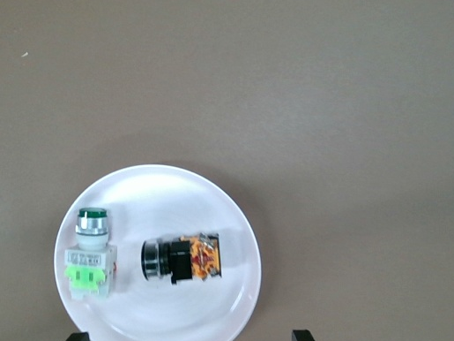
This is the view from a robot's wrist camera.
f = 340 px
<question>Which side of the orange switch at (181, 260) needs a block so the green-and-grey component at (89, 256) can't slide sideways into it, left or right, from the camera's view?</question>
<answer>left</answer>
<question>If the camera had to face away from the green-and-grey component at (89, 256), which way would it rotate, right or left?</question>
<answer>right</answer>
